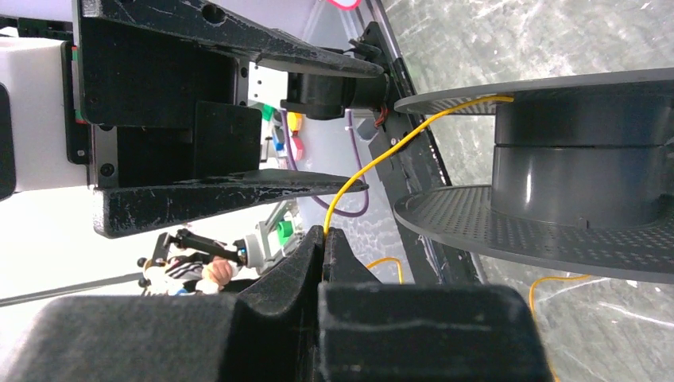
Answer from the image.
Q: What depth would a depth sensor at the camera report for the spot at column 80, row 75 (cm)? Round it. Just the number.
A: 13
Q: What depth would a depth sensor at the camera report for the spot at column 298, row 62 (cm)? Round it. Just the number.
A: 16
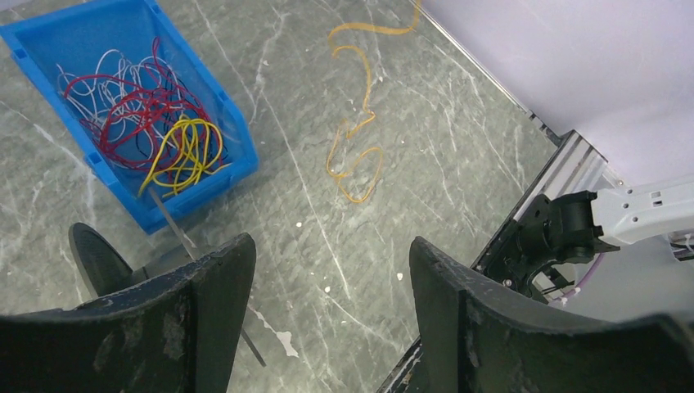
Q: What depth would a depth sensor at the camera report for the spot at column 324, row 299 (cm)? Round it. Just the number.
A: 46
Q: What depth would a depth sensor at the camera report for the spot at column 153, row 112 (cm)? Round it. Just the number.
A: 45
